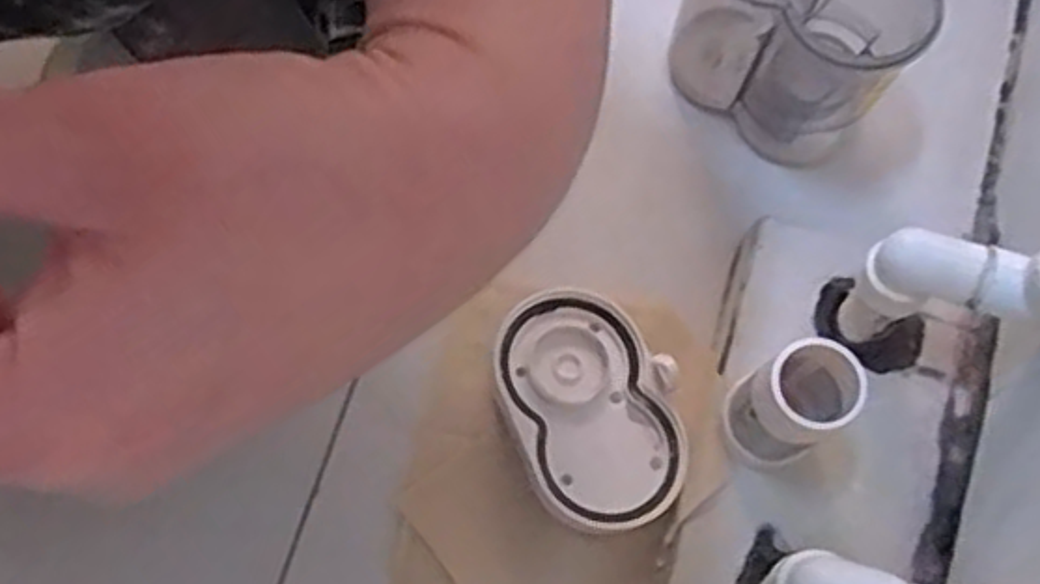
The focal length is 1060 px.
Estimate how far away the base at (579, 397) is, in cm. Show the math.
Endpoints: (586, 292), (588, 534)
Real size ~ 12.6 cm
Apparent size = sqrt((588 - 586)**2 + (534 - 292)**2) = 242 px
Depth = focal length * real size / apparent size = 1060 * 12.6 / 242 = 55.2 cm
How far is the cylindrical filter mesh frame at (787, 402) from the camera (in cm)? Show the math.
Endpoints: (731, 449), (856, 358)
Real size ~ 7.1 cm
Apparent size = sqrt((856 - 731)**2 + (449 - 358)**2) = 155 px
Depth = focal length * real size / apparent size = 1060 * 7.1 / 155 = 48.6 cm
